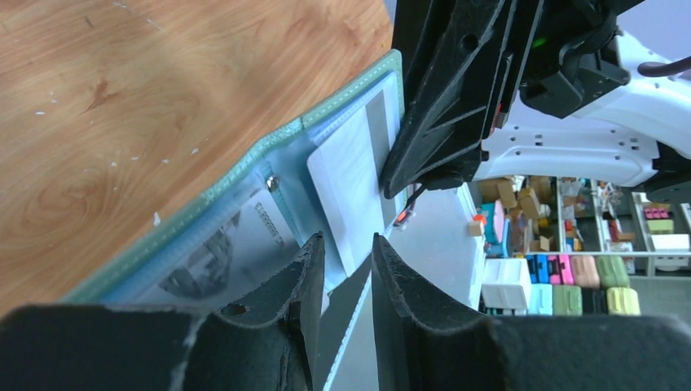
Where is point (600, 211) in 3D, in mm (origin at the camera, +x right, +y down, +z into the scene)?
(3003, 149, 4204)

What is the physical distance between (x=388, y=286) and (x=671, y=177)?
463 mm

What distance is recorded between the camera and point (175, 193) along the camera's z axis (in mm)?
262

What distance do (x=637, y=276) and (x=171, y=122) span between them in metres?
5.106

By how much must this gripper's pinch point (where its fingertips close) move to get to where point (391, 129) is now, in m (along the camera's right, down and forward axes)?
(0.020, -0.050, 0.015)

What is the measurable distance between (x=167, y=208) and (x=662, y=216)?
510.9cm

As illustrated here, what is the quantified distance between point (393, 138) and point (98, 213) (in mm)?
189

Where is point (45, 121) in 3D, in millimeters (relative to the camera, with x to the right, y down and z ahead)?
(-177, -45, 201)

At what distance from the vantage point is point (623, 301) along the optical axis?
3.564 meters

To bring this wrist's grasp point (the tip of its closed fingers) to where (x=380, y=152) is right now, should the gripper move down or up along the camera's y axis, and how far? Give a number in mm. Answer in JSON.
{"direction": "up", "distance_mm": 39}

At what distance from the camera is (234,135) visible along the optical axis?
1.025ft

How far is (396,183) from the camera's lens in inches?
6.81

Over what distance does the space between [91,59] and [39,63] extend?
0.093 ft

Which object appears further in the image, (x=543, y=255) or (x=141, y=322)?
(x=543, y=255)

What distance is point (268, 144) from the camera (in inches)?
4.71

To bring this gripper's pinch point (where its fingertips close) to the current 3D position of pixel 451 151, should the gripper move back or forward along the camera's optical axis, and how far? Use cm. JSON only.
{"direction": "forward", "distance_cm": 5.3}

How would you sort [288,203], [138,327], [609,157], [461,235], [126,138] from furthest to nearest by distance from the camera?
1. [461,235]
2. [609,157]
3. [126,138]
4. [288,203]
5. [138,327]

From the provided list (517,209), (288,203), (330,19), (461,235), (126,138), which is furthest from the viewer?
(517,209)

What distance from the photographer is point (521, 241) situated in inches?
153.08

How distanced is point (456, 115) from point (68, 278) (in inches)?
9.44

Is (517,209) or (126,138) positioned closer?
(126,138)

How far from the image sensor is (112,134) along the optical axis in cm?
22.9

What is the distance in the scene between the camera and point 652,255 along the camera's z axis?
376.5cm

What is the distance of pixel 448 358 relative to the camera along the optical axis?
4.6 centimetres

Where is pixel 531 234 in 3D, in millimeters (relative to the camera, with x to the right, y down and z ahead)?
(2147, 421, 4187)

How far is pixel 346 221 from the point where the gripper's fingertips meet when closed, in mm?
15

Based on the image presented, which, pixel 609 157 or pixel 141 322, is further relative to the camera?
pixel 609 157
